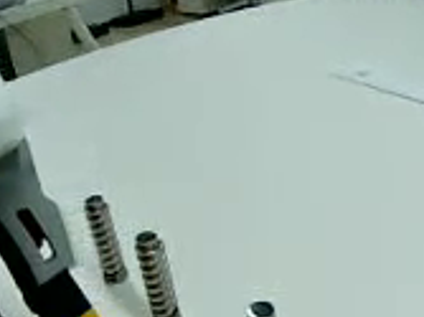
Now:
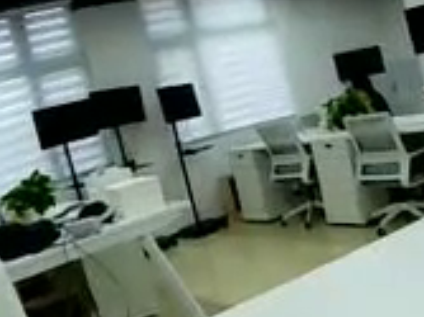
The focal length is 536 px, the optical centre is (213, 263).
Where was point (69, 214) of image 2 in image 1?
out of view
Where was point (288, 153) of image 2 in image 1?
out of view
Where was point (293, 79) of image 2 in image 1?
out of view
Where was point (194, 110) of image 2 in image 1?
out of view
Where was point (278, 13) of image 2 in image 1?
out of view
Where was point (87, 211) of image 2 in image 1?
out of view
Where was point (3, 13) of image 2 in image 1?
out of view
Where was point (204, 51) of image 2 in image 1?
out of view
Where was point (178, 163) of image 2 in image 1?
out of view
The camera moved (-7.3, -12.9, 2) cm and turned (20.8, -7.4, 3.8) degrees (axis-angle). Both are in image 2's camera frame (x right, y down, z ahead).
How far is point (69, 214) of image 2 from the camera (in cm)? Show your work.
Same point in image 1: out of view, so can't triangulate
Depth ≈ 252.5 cm
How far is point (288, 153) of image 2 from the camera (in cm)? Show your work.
Same point in image 1: out of view, so can't triangulate
Depth ≈ 455.4 cm
